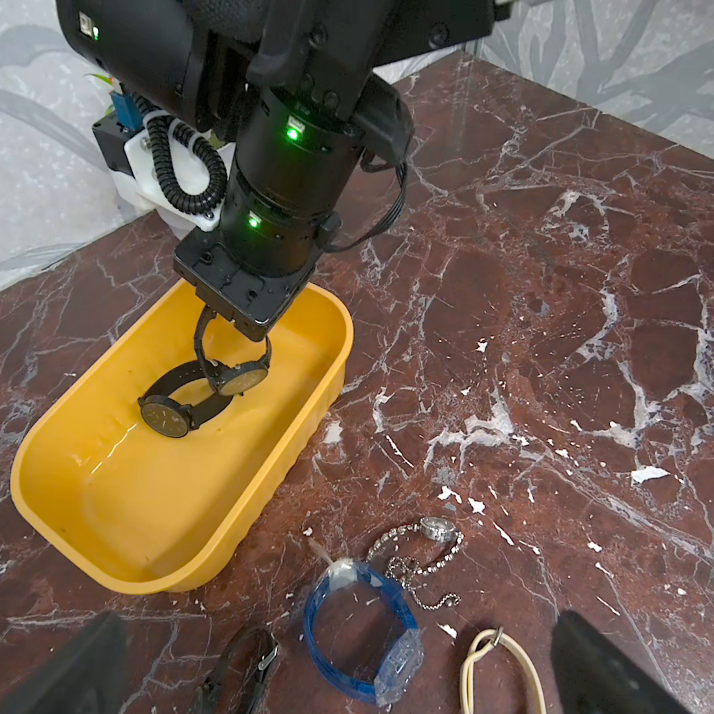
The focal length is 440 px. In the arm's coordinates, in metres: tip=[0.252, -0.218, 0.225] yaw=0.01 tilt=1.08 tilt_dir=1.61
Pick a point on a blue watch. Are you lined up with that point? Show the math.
Blue watch: at (360, 636)
Going straight down, the gripper lands at: (360, 684)
Gap right in the picture ≈ -0.001 m
Gap up in the picture ≈ 0.026 m
Picture right, in the arm's axes = (cos(yaw), sin(yaw)) = (cos(0.01), sin(0.01)) = (1.000, 0.010)
Picture up, in the arm's axes = (-sin(yaw), cos(yaw)) = (-0.010, 1.000)
Move = gap right * picture right + gap up * picture up = -0.001 * (1.000, 0.010) + 0.026 * (-0.010, 1.000) = (-0.001, 0.026) m
Goal = tip + move = (0.252, -0.218) + (-0.001, 0.026) = (0.251, -0.192) m
Distance to move = sqrt((-0.001)^2 + 0.026^2) = 0.026 m
Lined up (within 0.02 m)? 0.026 >= 0.02, so no
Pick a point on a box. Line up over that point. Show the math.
Box: at (168, 513)
Going straight down, the gripper lands at: (360, 684)
Gap right in the picture ≈ -0.145 m
Gap up in the picture ≈ 0.104 m
Picture right, in the arm's axes = (cos(yaw), sin(yaw)) = (cos(0.01), sin(0.01)) = (1.000, 0.010)
Picture up, in the arm's axes = (-sin(yaw), cos(yaw)) = (-0.010, 1.000)
Move = gap right * picture right + gap up * picture up = -0.145 * (1.000, 0.010) + 0.104 * (-0.010, 1.000) = (-0.146, 0.103) m
Goal = tip + move = (0.252, -0.218) + (-0.146, 0.103) = (0.106, -0.115) m
Distance to move = sqrt((-0.146)^2 + 0.103^2) = 0.179 m
Lined up before the move (within 0.02 m)? 0.179 >= 0.02, so no
